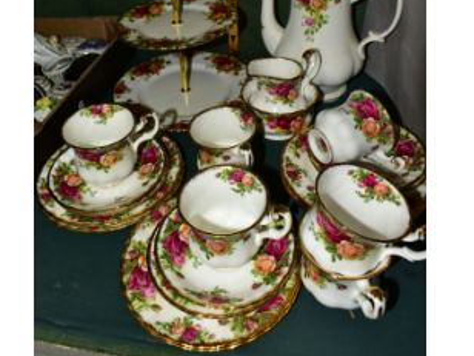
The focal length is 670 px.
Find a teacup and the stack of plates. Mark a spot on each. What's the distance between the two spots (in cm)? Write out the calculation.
Teacup: at (357, 224), depth ≈ 62.8 cm
Stack of plates: at (203, 287), depth ≈ 62.1 cm
Offset across the image ≈ 15.4 cm
Depth offset = 62.8 - 62.1 = 0.7 cm
Distance = sqrt(offset across the image^2 + depth offset^2) = sqrt(15.4^2 + 0.7^2) = 15.4 cm
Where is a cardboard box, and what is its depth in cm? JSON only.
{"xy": [85, 82], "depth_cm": 89.4}
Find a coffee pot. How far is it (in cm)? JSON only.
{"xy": [323, 13], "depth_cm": 82.5}
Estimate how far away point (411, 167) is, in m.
0.727
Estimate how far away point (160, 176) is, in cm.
75.6
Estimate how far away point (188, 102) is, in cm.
90.3
